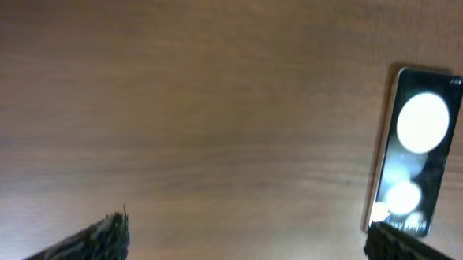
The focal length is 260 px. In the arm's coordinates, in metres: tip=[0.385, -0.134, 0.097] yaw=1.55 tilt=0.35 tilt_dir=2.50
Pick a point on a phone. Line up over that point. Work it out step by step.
Phone: at (427, 91)
Where the gripper would land: (221, 158)
Gap right in the image ≈ 0.185 m
Gap up in the image ≈ 0.057 m
Image right, in the arm's axes = (cos(yaw), sin(yaw)) = (cos(1.55), sin(1.55)) = (0.021, 1.000)
Image up, in the arm's axes = (-sin(yaw), cos(yaw)) = (-1.000, 0.021)
Move = gap right × image right + gap up × image up = 0.185 × (0.021, 1.000) + 0.057 × (-1.000, 0.021) = (-0.053, 0.186) m
Target = tip + move = (0.385, -0.134) + (-0.053, 0.186) = (0.332, 0.052) m
Length of the move = √((-0.053)² + 0.186²) = 0.193 m
Already lined up (within 0.02 m)? 0.193 ≥ 0.02, so no
